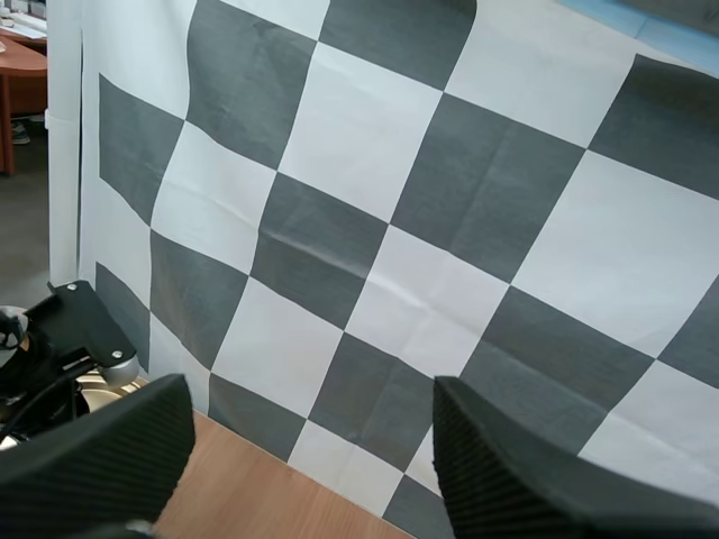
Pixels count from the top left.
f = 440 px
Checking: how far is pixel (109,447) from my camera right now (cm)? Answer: 8.2 cm
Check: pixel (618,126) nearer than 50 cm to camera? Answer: yes
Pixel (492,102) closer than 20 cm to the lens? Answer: no
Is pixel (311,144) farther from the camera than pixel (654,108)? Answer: yes
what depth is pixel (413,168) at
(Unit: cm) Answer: 45.7 cm
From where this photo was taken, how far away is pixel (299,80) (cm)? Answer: 46.9 cm
